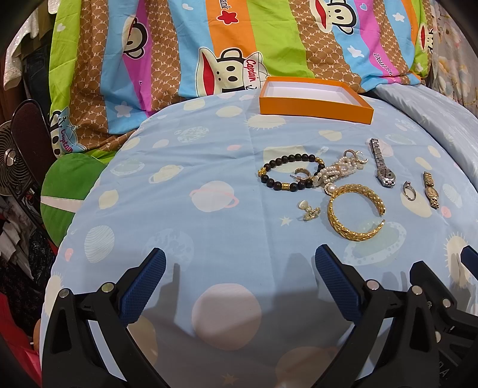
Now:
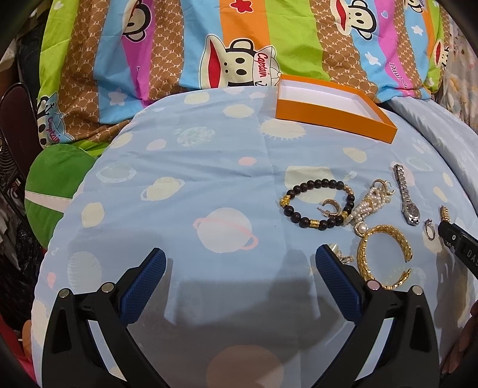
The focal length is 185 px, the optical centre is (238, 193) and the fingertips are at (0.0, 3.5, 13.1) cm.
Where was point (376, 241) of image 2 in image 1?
[346, 198]
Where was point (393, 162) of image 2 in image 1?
[370, 138]
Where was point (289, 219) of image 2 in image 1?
[265, 185]
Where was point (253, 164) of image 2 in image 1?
[238, 149]
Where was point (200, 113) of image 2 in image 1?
[197, 116]
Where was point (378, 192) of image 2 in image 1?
[349, 160]
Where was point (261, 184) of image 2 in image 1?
[244, 162]
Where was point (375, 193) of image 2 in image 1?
[345, 161]
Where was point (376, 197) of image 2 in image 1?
[346, 164]
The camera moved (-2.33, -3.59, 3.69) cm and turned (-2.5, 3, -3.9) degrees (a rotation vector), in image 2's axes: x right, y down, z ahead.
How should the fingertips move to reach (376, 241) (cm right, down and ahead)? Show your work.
Match in image 1: (346, 198)
Lens distortion: too large to triangulate
Estimated depth ≈ 12.1 cm
Right of the camera ≈ 11.7 cm
Down from the camera ≈ 4.1 cm
From the fingertips = (right, down, depth) - fingertips = (11.7, 4.1, 12.1) - (0.0, 3.5, 13.1) = (11.7, 0.6, -1.0) cm
Would the fingertips close on that exact spot? no
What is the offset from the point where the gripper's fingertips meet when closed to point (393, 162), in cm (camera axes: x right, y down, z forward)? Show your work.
Match in image 1: (370, 138)
Lens distortion: too large to triangulate
Estimated depth ≈ 18.7 cm
Right of the camera ≈ 21.7 cm
Down from the camera ≈ -4.4 cm
From the fingertips = (right, down, depth) - fingertips = (21.7, -4.4, 18.7) - (0.0, 3.5, 13.1) = (21.7, -7.9, 5.6) cm
Would the fingertips close on that exact spot? no
